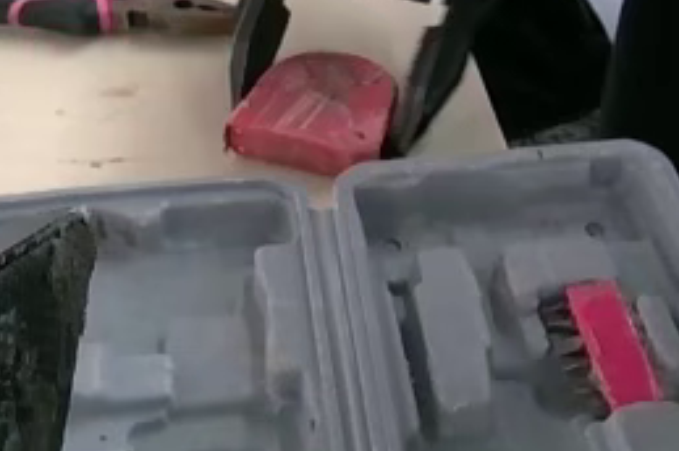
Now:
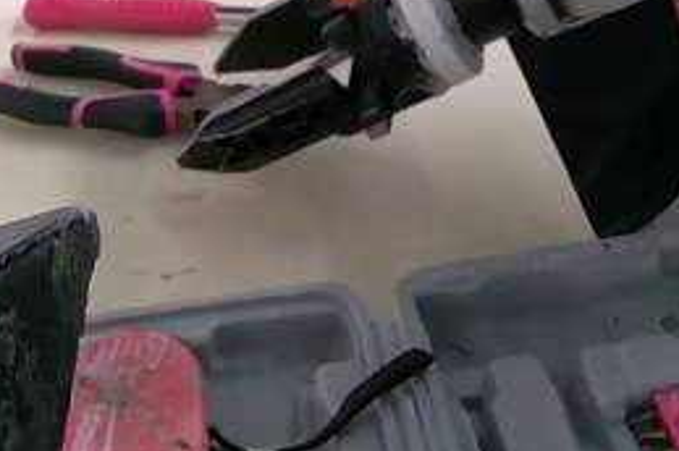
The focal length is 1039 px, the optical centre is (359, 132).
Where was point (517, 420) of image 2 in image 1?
[431, 303]
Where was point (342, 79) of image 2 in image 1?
moved
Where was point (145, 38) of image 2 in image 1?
out of view
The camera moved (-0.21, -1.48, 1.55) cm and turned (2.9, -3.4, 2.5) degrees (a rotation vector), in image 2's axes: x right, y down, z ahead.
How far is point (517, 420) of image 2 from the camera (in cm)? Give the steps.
In image 1: (431, 303)
Lens distortion: small
Corrected for the turn = (431, 303) rotated by (-2.9, 3.4, -2.5) degrees = (503, 354)
Shift in y = 354 − 420 = -66 px
Pixels from centre = 354 − 132 = 222 px
Depth = (focal length × move down − pixels from centre × move ahead) ÷ shift = (1039 × (-1.48) − 222 × 1.55) ÷ (-66) = (-1537.72 − 344.1) ÷ (-66) = -1881.82 ÷ (-66) = 28.5 cm
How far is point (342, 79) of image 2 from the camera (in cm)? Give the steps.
In image 1: it moved, so can't triangulate
Depth ≈ 38.0 cm
